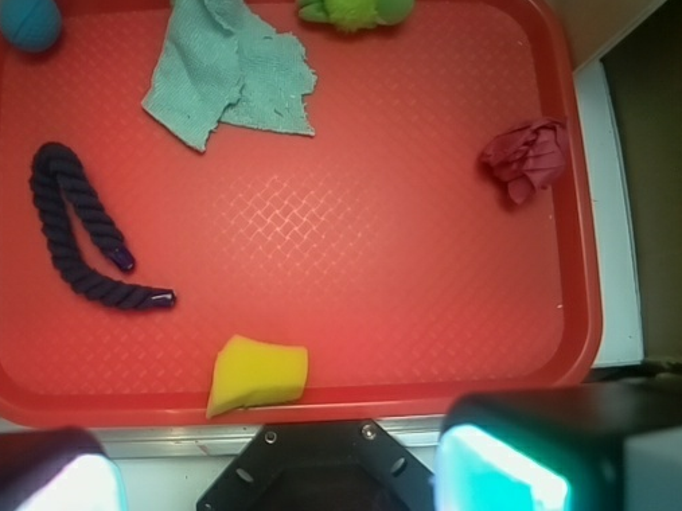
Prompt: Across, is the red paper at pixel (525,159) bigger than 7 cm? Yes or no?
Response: No.

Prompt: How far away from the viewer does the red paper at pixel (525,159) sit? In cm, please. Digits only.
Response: 26

